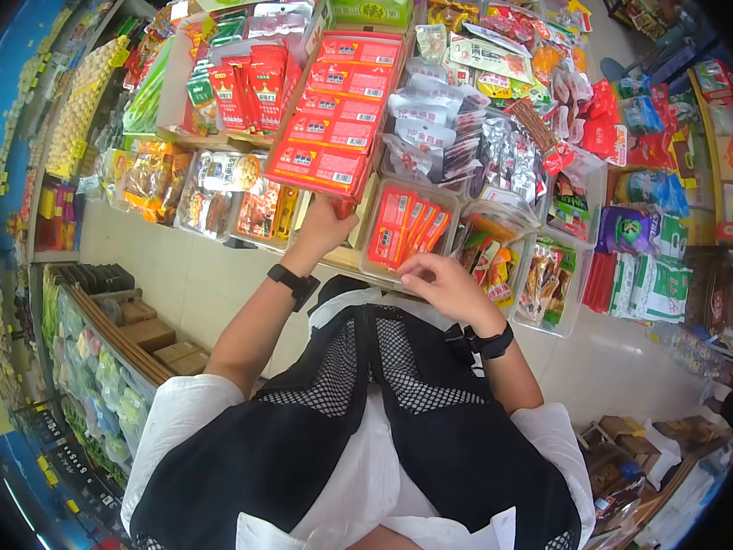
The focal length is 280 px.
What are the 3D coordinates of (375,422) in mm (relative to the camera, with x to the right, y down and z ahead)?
(10, 138, 239)

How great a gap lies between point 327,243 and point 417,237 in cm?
17.7

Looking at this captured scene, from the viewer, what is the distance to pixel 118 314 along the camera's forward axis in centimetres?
140.6

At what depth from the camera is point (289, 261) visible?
0.42 metres

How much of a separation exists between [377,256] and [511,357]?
11.72 inches

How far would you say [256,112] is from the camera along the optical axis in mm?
390

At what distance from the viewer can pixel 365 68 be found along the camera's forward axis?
1.212 ft

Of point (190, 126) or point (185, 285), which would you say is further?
point (185, 285)

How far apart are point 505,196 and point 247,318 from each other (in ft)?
1.45

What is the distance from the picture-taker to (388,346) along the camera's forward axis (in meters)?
0.35

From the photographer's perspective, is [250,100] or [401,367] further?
[250,100]

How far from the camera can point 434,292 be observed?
1.202 feet

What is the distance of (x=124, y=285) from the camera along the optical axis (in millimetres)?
1635

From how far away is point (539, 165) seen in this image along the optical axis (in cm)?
46.1

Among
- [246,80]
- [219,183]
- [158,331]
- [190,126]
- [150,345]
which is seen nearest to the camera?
[246,80]

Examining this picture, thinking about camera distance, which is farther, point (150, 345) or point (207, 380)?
point (150, 345)

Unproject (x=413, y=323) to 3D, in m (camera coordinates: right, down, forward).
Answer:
(0.072, 0.073, 0.420)

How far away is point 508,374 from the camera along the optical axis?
34.7 cm

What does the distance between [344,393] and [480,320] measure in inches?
7.80

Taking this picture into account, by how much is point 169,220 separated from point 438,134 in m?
0.63

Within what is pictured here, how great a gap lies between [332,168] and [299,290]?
0.626 feet

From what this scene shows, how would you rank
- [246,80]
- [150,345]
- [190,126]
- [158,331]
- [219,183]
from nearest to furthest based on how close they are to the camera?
[246,80] < [190,126] < [219,183] < [150,345] < [158,331]

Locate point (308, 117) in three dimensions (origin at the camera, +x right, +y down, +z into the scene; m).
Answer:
(-0.089, -0.249, 0.388)
